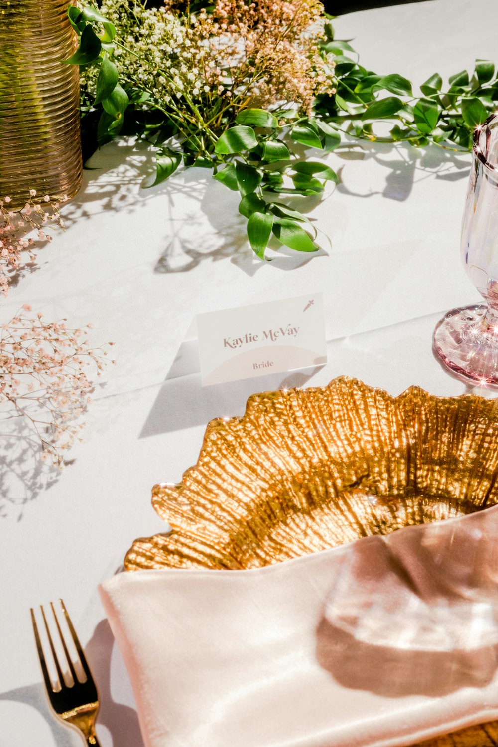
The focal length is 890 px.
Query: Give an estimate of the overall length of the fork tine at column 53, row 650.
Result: Roughly 4.6 centimetres at its longest.
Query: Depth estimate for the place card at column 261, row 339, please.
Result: It's roughly 61.4 centimetres from the lens.
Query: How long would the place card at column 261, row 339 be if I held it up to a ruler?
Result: Estimated 8.8 centimetres.
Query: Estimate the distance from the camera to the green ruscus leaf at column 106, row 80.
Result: Close to 68.9 centimetres.
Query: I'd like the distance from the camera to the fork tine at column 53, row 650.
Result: It's roughly 48.5 centimetres from the lens.
